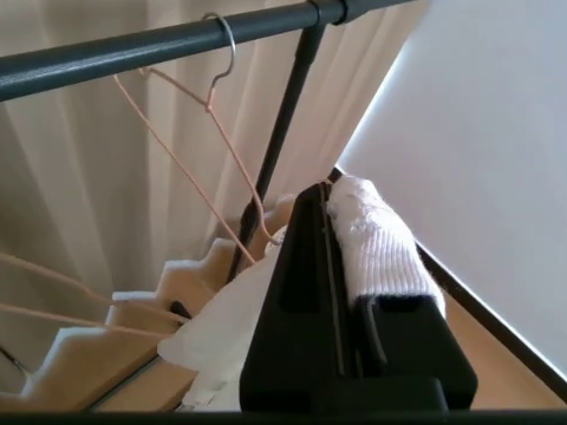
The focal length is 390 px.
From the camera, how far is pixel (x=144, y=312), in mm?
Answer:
1393 mm
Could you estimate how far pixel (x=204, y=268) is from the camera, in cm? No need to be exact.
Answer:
155 cm
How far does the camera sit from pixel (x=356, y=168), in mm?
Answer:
1863 mm
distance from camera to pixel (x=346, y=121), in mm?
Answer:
1623 mm
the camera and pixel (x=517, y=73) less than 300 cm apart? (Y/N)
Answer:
Y
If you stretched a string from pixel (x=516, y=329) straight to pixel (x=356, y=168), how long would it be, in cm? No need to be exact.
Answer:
99 cm
